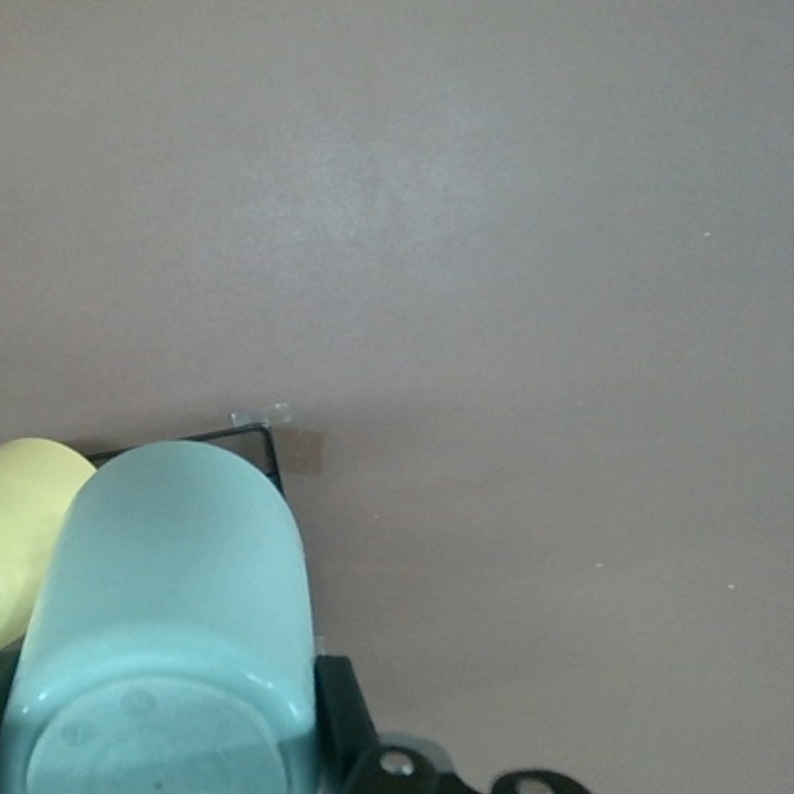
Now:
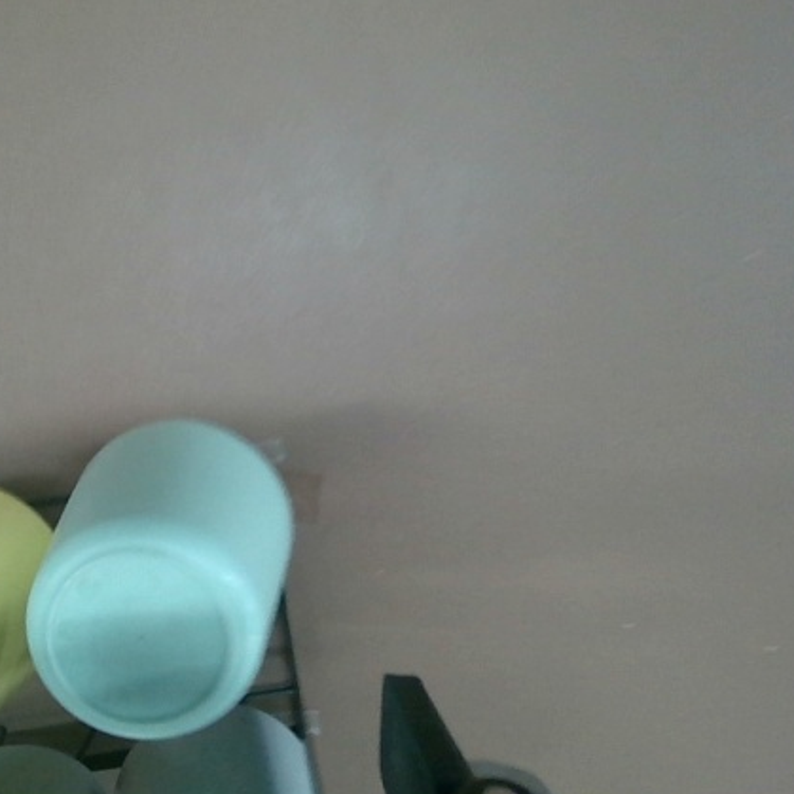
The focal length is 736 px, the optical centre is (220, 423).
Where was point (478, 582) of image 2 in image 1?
[460, 526]
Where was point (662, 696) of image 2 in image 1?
[627, 627]
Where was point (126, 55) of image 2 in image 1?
[152, 81]
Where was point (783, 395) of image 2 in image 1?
[734, 360]
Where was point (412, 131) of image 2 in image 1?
[396, 137]
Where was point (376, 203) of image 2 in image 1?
[366, 200]
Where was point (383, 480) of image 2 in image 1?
[376, 437]
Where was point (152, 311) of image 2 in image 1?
[177, 296]
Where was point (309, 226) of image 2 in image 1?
[309, 221]
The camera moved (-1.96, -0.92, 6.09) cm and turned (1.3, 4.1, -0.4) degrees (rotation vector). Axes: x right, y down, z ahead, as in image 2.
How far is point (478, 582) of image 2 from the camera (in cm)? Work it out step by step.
Same point in image 1: (460, 526)
Lens distortion: small
Corrected for the turn = (460, 526) rotated by (-1.3, -4.1, 0.4) degrees = (403, 542)
Shift in x = 403 - 478 = -75 px
Pixels from centre = 403 - 220 = 183 px
Depth = (focal length × move right - pixels from centre × move ahead) / shift = (736 × (-1.96) - 183 × 6.09) / (-75) = (-1442.56 - 1114.47) / (-75) = -2557.03 / (-75) = 34.1 cm
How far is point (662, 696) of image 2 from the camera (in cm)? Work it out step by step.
Same point in image 1: (627, 627)
Lens distortion: small
Corrected for the turn = (627, 627) rotated by (-1.3, -4.1, 0.4) degrees = (562, 640)
Shift in x = 562 - 662 = -100 px
Pixels from centre = 562 - 220 = 342 px
Depth = (focal length × move right - pixels from centre × move ahead) / shift = (736 × (-1.96) - 342 × 6.09) / (-100) = (-1442.56 - 2082.78) / (-100) = -3525.34 / (-100) = 35.3 cm
